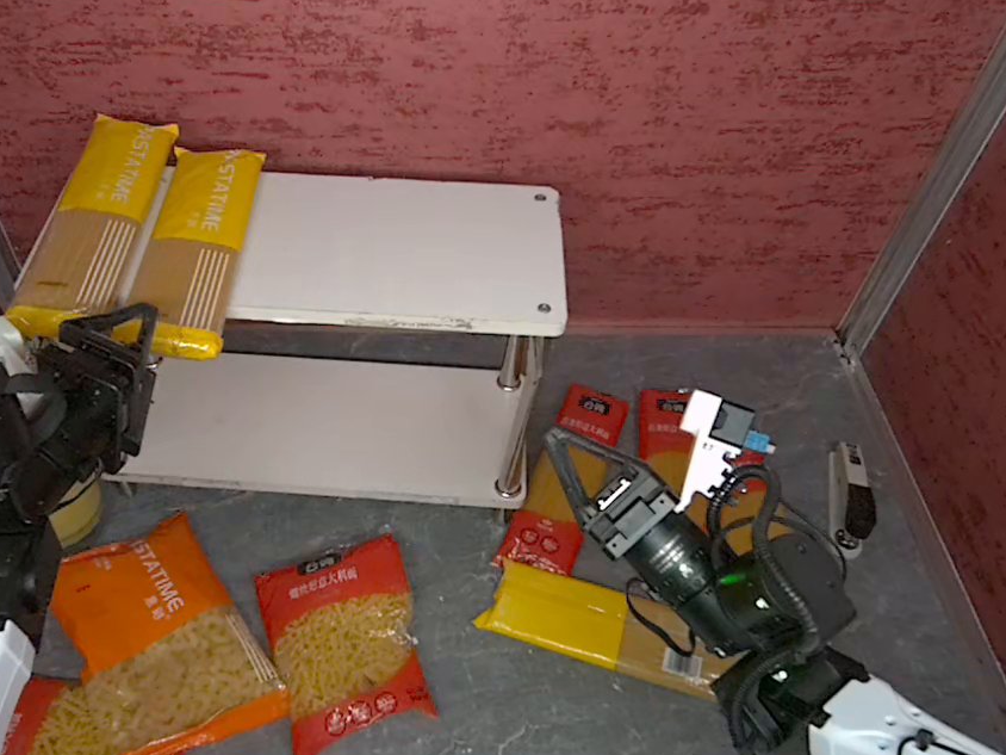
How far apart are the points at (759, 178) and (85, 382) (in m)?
0.848
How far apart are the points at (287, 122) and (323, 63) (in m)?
0.085
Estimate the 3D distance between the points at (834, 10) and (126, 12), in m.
0.744
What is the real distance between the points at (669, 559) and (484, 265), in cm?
32.8
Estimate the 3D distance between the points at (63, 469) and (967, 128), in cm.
103.3
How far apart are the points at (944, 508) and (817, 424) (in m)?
0.178
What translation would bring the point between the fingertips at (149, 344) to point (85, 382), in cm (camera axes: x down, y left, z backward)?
3.5, 1.6, 10.0
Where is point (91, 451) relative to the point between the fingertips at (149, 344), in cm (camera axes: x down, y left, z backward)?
8.4, 1.4, 9.4
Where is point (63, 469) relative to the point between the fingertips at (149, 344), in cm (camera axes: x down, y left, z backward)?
9.5, 2.4, 11.8
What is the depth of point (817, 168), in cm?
106.2
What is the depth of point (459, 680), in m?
0.913
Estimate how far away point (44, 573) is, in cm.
53.5
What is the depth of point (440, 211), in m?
0.864
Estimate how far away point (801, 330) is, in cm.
125.5
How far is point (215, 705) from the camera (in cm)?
85.4
